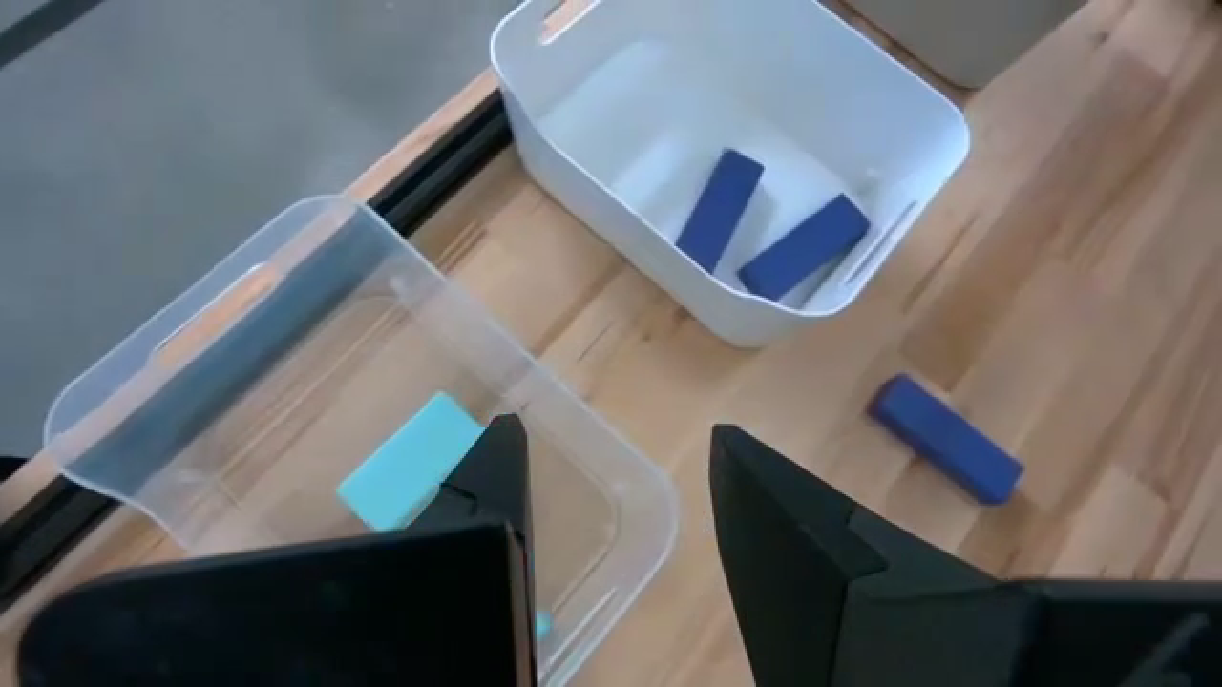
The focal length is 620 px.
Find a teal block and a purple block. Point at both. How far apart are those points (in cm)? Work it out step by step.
Teal block: at (388, 489), depth ~ 25.7 cm
Purple block: at (829, 231), depth ~ 33.1 cm
Offset across the image ~ 24.2 cm
Depth offset = 33.1 - 25.7 = 7.4 cm
Distance = sqrt(offset across the image**2 + depth offset**2) = sqrt(24.2**2 + 7.4**2) = 25.3 cm
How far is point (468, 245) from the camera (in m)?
0.328
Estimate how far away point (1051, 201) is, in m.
0.371
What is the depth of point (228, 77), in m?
1.264
